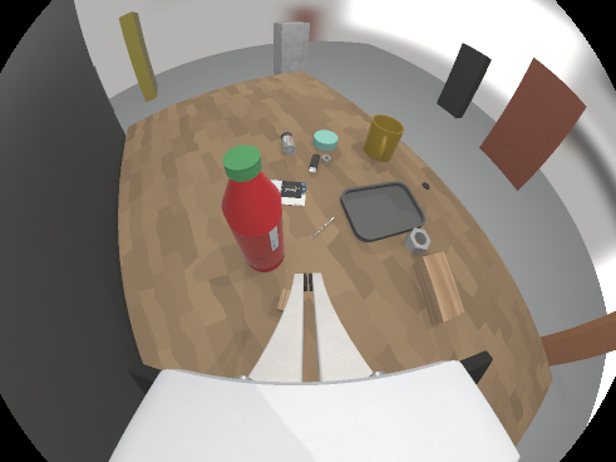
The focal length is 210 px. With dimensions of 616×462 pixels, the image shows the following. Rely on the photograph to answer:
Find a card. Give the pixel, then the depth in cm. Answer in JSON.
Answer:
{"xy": [291, 192], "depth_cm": 37.7}

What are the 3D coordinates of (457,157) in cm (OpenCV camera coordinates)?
(143.2, -70.5, 161.6)

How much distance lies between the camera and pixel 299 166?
16.25 inches

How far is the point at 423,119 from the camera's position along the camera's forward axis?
1.885 meters

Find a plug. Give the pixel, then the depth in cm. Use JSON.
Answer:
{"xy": [314, 163], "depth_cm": 40.6}

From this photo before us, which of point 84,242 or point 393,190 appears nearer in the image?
point 84,242

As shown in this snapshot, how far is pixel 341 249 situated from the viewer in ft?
1.088

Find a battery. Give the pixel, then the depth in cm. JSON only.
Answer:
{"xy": [287, 143], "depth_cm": 40.8}

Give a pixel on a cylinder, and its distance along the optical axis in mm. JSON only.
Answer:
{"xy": [325, 139], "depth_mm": 430}

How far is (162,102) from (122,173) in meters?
2.369

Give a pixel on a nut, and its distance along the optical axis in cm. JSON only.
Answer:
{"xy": [420, 239], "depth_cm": 34.5}

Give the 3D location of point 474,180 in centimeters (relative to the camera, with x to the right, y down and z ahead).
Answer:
(151.8, -46.5, 149.1)

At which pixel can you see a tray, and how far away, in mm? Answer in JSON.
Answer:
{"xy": [382, 210], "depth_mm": 372}

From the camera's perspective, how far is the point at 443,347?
259 mm

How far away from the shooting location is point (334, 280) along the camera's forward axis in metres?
0.306

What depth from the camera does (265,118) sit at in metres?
0.495

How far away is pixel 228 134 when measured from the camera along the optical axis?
455mm

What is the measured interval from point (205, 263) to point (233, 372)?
0.168 meters

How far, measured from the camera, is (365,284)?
0.306 m

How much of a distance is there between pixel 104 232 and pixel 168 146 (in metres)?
0.268

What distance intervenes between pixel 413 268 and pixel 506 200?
2.125 metres

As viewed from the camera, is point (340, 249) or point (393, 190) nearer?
point (340, 249)

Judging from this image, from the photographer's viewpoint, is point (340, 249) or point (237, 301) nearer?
point (237, 301)
